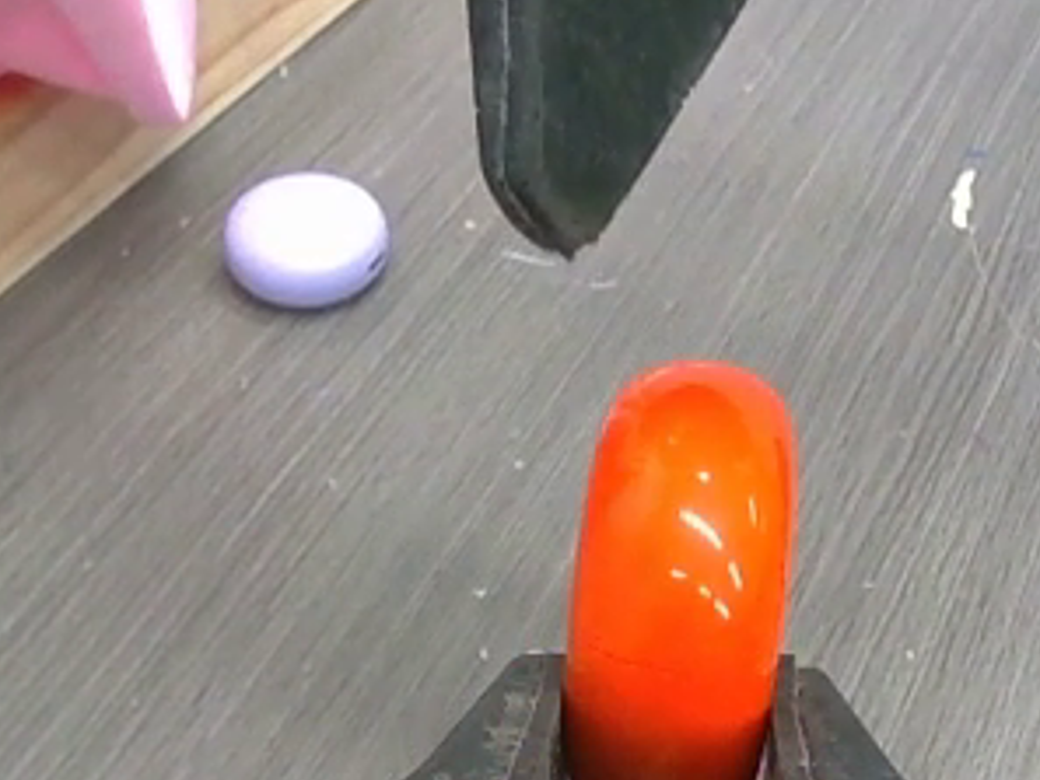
In a vertically flipped version of this photo, is the lilac round disc on the right or left? left
For the lilac round disc and the orange earbud located at (x=691, y=491) to be equally far from the camera by moving only the lilac round disc, should the lilac round disc go toward the camera or away from the camera? toward the camera
If someone named the wrong side of the lilac round disc for the orange earbud located at (x=691, y=491) from the camera's view, which side would the error say: left or right? left
To make 'the lilac round disc is ___ the camera than the orange earbud located at (x=691, y=491)' true, which would you put in the blank, closer to or farther from? farther from
If the left half of the photo were blacked out, could you still see the orange earbud located at (x=691, y=491)? yes
If this image loads line by line from the top down, which of the orange earbud located at (x=691, y=491) or the lilac round disc appears on screen first? the lilac round disc
